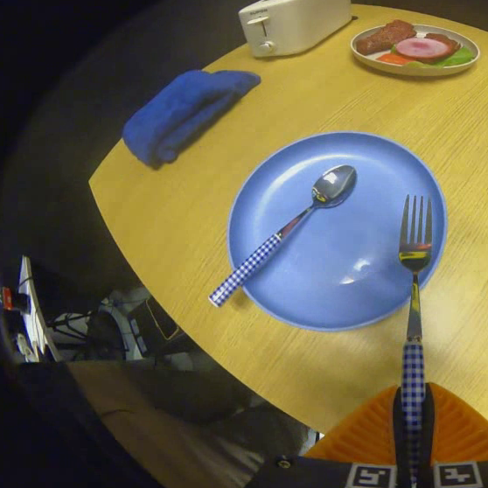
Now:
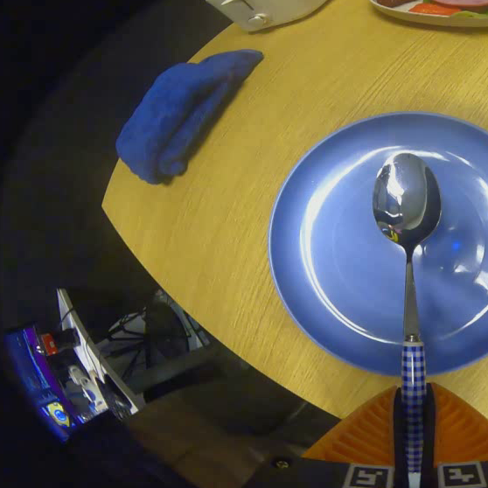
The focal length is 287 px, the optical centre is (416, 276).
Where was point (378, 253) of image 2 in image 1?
[309, 234]
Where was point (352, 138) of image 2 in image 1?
[309, 147]
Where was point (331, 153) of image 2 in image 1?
[290, 157]
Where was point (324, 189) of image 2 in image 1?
[279, 183]
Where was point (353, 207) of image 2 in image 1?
[298, 199]
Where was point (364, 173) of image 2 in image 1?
[311, 175]
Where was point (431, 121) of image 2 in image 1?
[366, 141]
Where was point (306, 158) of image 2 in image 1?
[273, 157]
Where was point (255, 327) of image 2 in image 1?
[197, 294]
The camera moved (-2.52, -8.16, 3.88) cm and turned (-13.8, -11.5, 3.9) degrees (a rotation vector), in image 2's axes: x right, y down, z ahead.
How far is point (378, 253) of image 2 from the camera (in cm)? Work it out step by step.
In image 1: (309, 234)
Lens distortion: too large to triangulate
Estimated depth ~ 21.2 cm
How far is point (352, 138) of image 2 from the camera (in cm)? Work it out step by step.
In image 1: (309, 147)
Lens distortion: too large to triangulate
Estimated depth ~ 18.3 cm
